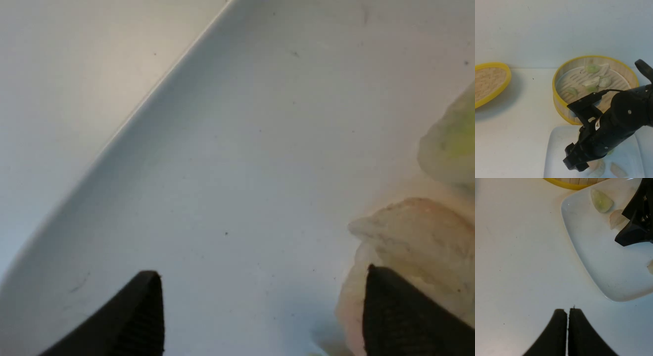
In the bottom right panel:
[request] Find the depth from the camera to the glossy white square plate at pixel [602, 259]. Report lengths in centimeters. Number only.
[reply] 41.9
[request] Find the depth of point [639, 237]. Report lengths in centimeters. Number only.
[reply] 35.1
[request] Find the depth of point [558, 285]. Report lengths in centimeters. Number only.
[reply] 40.2
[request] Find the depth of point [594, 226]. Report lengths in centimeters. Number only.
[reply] 43.8
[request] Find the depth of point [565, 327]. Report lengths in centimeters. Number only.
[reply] 9.4
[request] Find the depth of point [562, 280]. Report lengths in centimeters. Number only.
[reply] 40.5
